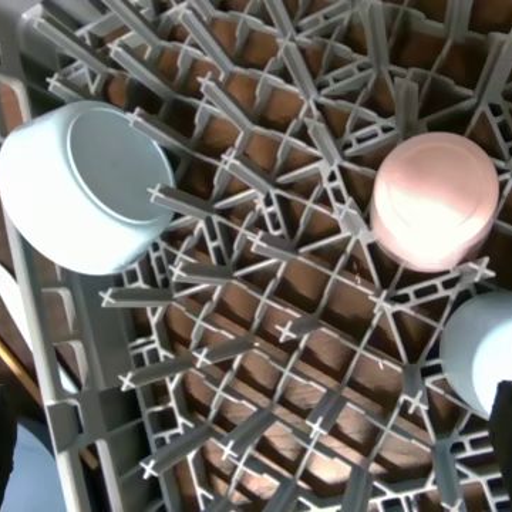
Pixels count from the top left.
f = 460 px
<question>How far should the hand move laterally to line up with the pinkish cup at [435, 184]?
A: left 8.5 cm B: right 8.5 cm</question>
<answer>B</answer>
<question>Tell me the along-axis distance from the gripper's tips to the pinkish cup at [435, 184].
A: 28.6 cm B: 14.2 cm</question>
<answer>B</answer>
